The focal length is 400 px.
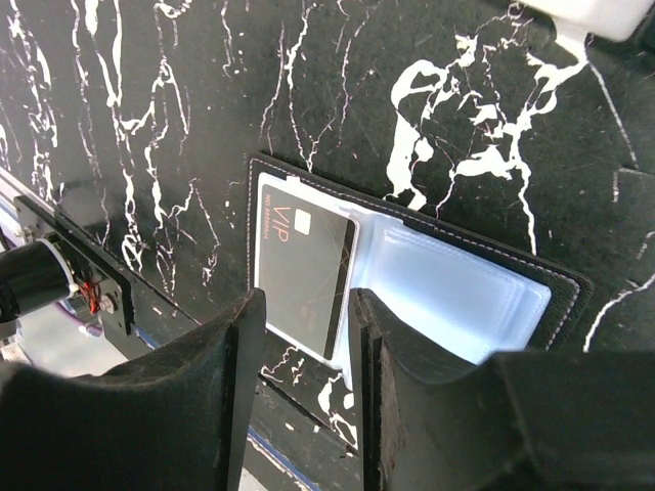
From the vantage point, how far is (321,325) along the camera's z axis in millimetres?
207

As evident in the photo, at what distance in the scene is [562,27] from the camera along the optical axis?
115 millimetres

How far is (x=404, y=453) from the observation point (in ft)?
0.21

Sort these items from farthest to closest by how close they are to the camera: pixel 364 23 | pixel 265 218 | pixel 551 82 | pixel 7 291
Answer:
1. pixel 7 291
2. pixel 265 218
3. pixel 364 23
4. pixel 551 82

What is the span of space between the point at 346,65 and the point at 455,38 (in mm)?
44

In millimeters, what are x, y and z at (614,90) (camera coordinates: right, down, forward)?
(82, -45, 113)

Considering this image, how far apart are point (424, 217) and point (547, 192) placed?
0.04m

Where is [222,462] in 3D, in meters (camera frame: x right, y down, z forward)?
(-0.022, 0.044, 0.082)

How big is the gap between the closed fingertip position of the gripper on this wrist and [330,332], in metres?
0.06

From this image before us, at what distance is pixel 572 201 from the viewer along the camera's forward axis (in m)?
0.13

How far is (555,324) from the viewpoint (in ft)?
0.48

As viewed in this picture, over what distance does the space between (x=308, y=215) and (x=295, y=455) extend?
0.20 meters

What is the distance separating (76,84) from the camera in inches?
11.04

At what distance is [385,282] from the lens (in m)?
0.17

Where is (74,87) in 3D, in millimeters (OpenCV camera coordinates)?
(-180, -115, 282)

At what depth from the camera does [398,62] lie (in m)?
0.15

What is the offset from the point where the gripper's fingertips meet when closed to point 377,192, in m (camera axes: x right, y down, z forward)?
(0.029, -0.041, 0.022)

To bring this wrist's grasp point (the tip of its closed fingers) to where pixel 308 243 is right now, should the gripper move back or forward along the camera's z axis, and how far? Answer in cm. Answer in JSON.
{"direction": "forward", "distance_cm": 4.2}

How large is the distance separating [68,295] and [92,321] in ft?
0.19

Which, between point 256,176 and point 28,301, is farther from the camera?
point 28,301

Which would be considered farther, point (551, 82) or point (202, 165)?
point (202, 165)

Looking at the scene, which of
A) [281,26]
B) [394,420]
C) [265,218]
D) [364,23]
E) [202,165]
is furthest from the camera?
[202,165]

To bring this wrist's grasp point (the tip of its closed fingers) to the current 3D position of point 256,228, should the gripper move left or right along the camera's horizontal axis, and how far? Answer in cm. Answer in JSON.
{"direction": "left", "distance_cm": 2.9}

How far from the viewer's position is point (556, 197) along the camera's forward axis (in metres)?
0.13

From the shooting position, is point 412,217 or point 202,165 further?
point 202,165

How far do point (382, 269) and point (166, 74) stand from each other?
0.16 m

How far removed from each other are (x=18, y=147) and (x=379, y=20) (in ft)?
1.30
